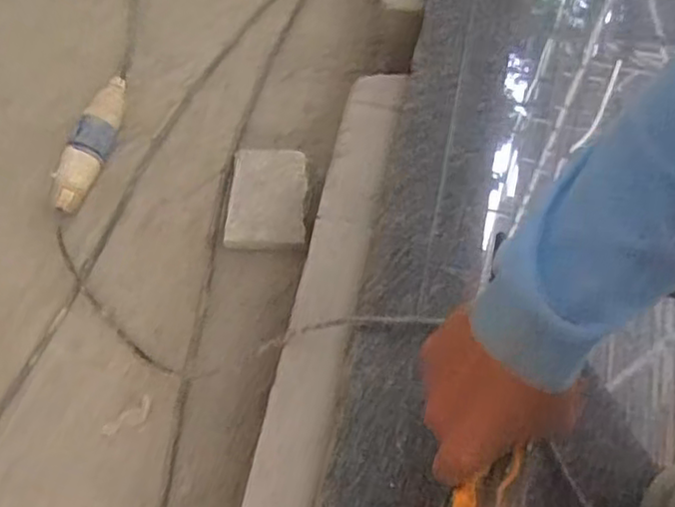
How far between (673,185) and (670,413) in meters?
0.31

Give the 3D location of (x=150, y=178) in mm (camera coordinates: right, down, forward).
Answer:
(-245, -99, 880)

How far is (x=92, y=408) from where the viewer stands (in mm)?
767

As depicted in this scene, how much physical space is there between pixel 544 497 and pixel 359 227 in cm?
30.5

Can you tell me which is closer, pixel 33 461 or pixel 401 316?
pixel 401 316

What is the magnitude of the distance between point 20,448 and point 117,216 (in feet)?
0.97

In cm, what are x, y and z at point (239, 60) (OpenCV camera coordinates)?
(-14.0, -27.4, 95.5)

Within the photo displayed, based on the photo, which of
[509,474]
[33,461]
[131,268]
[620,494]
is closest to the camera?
[509,474]

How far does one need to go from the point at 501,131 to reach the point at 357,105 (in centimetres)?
15.8

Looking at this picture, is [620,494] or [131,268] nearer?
[620,494]

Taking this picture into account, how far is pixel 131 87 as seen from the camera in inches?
37.06

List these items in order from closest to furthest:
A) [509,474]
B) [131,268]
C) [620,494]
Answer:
[509,474]
[620,494]
[131,268]

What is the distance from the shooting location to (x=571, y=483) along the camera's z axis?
523mm

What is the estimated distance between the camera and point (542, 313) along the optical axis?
0.34m

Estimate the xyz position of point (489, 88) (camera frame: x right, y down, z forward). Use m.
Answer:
(0.158, -0.172, 0.699)

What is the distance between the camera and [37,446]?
0.74m

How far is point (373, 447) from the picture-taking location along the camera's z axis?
21.22 inches

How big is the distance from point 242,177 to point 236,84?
169 mm

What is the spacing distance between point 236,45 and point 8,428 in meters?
0.58

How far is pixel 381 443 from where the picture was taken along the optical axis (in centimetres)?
53.9

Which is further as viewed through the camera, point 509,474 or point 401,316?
point 401,316

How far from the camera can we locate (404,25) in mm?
931

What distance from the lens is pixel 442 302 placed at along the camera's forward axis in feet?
1.93
